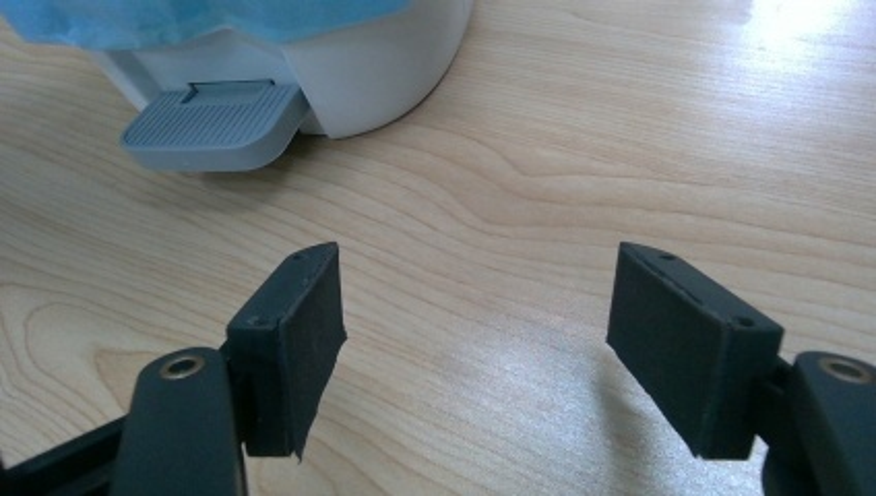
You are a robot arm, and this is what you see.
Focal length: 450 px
Question: The grey foot pedal at (220, 127) is how far from the camera? Reply in plain English.
Answer: Roughly 6 inches.

